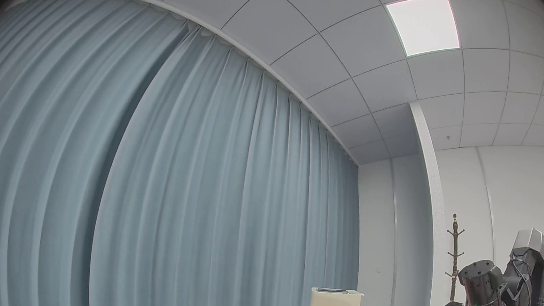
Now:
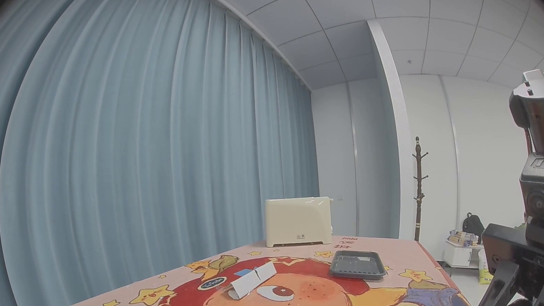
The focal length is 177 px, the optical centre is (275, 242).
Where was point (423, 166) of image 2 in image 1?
[459, 243]
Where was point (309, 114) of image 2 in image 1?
[355, 188]
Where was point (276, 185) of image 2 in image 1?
[319, 257]
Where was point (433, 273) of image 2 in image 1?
out of view
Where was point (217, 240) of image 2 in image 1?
[262, 301]
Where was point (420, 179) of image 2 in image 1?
[456, 256]
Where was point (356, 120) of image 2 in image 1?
[398, 195]
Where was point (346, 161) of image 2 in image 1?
[386, 234]
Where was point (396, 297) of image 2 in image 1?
out of view
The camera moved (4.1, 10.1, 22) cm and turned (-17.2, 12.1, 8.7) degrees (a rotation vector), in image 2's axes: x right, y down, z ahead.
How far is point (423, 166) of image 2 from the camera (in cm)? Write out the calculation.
Match in image 1: (459, 243)
Lens distortion: too large to triangulate
Estimated depth: about 174.2 cm
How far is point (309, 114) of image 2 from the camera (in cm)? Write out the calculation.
Match in image 1: (355, 188)
Lens distortion: too large to triangulate
Estimated depth: about 245.9 cm
